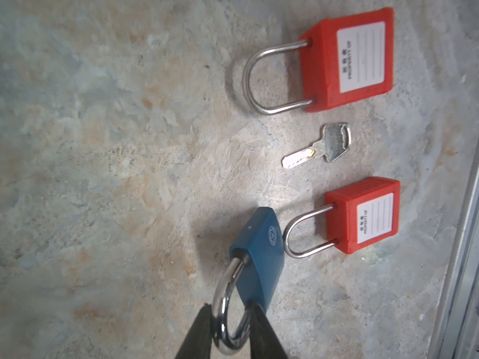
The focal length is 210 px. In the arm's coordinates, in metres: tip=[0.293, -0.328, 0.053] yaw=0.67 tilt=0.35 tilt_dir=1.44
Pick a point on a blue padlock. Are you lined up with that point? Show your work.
Blue padlock: pixel (256, 250)
Going straight down, the gripper lands at: (229, 316)
Error right in the picture ≈ 0.017 m
Error up in the picture ≈ 0.023 m
Picture right, in the arm's axes = (cos(yaw), sin(yaw)) = (cos(0.67), sin(0.67)) = (0.784, 0.621)
Picture up, in the arm's axes = (-sin(yaw), cos(yaw)) = (-0.621, 0.784)
Move = error right × picture right + error up × picture up = 0.017 × (0.784, 0.621) + 0.023 × (-0.621, 0.784) = (-0.001, 0.029) m
New position = tip + move = (0.293, -0.328) + (-0.001, 0.029) = (0.292, -0.299) m
Length of the move = √((-0.001)² + 0.029²) = 0.029 m
Lined up (within 0.02 m)? 0.029 ≥ 0.02, so no
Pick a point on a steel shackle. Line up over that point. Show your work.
Steel shackle: pixel (298, 255)
Going straight down, the gripper lands at: (229, 316)
Error right in the picture ≈ 0.060 m
Error up in the picture ≈ 0.001 m
Picture right, in the arm's axes = (cos(yaw), sin(yaw)) = (cos(0.67), sin(0.67)) = (0.784, 0.621)
Picture up, in the arm's axes = (-sin(yaw), cos(yaw)) = (-0.621, 0.784)
Move = error right × picture right + error up × picture up = 0.060 × (0.784, 0.621) + 0.001 × (-0.621, 0.784) = (0.046, 0.038) m
New position = tip + move = (0.293, -0.328) + (0.046, 0.038) = (0.339, -0.290) m
Length of the move = √(0.046² + 0.038²) = 0.060 m
Already lined up (within 0.02 m)? 0.060 ≥ 0.02, so no
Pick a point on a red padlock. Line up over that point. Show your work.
Red padlock: pixel (345, 48)
Going straight down, the gripper lands at: (229, 316)
Error right in the picture ≈ 0.066 m
Error up in the picture ≈ 0.116 m
Picture right, in the arm's axes = (cos(yaw), sin(yaw)) = (cos(0.67), sin(0.67)) = (0.784, 0.621)
Picture up, in the arm's axes = (-sin(yaw), cos(yaw)) = (-0.621, 0.784)
Move = error right × picture right + error up × picture up = 0.066 × (0.784, 0.621) + 0.116 × (-0.621, 0.784) = (-0.020, 0.132) m
New position = tip + move = (0.293, -0.328) + (-0.020, 0.132) = (0.273, -0.196) m
Length of the move = √((-0.020)² + 0.132²) = 0.134 m
Already lined up (within 0.02 m)? 0.134 ≥ 0.02, so no
